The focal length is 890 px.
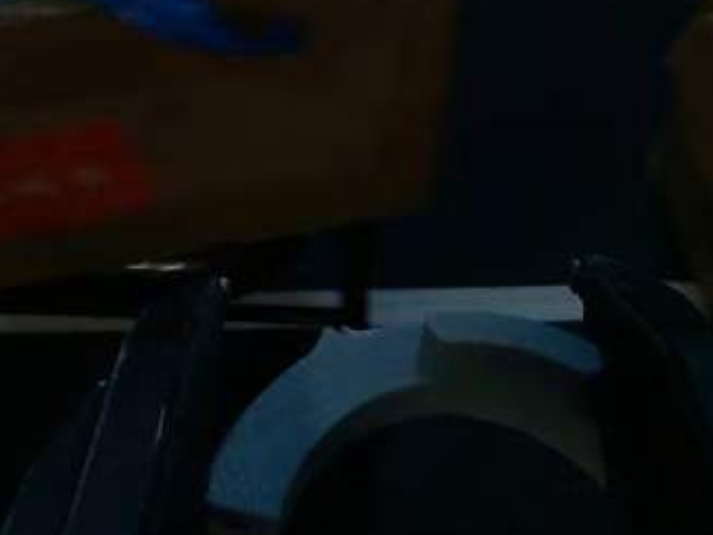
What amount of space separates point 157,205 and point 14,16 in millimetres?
121

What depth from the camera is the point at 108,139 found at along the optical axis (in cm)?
29.7

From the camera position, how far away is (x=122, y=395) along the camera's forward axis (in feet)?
0.26

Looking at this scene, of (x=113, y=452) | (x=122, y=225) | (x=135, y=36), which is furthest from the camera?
(x=122, y=225)

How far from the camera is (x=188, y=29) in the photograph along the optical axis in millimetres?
241

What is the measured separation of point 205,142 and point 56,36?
7.8 cm

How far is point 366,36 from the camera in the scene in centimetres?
27.8

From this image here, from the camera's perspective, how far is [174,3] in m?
0.24

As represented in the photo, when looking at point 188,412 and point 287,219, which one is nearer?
point 188,412

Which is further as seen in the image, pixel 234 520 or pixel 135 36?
pixel 135 36

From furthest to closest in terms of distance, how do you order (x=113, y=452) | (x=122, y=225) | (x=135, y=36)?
(x=122, y=225), (x=135, y=36), (x=113, y=452)

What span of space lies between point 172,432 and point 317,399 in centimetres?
2.3

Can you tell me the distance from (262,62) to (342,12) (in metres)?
0.03

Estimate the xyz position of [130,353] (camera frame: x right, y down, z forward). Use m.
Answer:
(-0.021, 0.008, 0.083)

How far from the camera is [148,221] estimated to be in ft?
1.18

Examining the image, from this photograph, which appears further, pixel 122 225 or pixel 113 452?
pixel 122 225

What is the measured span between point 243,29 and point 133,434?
20.4 centimetres

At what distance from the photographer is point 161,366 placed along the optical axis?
0.08m

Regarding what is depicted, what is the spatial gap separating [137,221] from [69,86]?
0.10 meters

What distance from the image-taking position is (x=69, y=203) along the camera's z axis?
0.33 meters

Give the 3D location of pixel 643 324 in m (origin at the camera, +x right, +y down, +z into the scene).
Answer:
(0.027, 0.005, 0.086)

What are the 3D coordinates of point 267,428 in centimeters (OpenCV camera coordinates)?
(-0.9, 1.6, 9.2)

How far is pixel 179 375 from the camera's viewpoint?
80 mm
